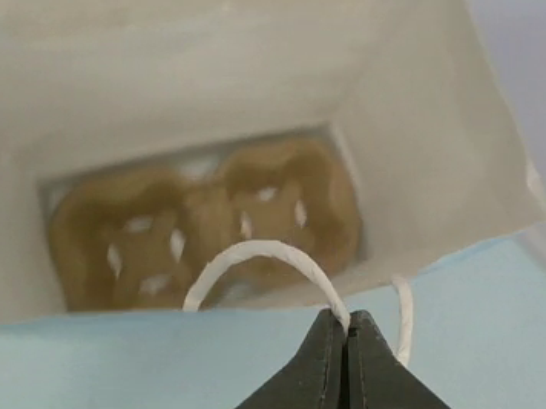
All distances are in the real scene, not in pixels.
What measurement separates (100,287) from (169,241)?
0.124ft

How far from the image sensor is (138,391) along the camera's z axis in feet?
1.138

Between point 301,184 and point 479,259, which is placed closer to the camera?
point 301,184

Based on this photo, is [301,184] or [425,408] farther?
[301,184]

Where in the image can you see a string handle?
[258,248]

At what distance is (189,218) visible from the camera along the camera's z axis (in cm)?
29.2

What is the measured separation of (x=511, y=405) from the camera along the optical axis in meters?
0.565

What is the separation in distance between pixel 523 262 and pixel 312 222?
43.3 centimetres

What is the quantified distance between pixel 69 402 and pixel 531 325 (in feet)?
1.493

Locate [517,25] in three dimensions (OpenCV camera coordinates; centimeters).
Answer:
(23.7, -17.6, 57.2)

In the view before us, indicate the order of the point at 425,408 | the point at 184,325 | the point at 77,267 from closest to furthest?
the point at 425,408
the point at 77,267
the point at 184,325

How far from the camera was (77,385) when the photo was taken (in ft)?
1.563

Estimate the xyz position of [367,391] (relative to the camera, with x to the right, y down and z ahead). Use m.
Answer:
(0.014, 0.029, 0.090)

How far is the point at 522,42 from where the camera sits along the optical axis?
579mm

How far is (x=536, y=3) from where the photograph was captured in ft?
1.795

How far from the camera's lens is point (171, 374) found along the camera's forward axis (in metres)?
0.348

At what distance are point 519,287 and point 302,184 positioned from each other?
42.3 centimetres

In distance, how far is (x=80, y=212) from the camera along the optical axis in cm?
28.7
